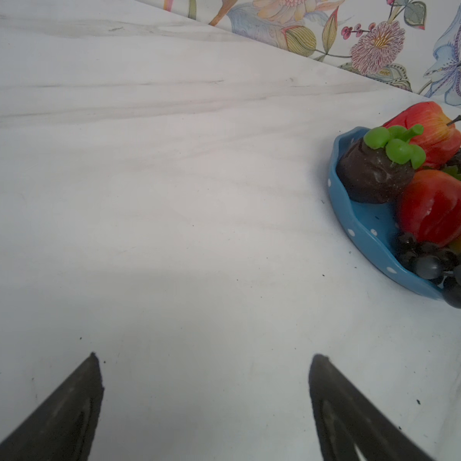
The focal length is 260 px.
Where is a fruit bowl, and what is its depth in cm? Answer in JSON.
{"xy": [368, 236], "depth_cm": 21.7}
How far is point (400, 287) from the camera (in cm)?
23.0
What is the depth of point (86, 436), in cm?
8.4
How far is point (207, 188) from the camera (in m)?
0.221
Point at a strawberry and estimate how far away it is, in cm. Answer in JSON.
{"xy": [434, 202], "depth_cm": 21.5}
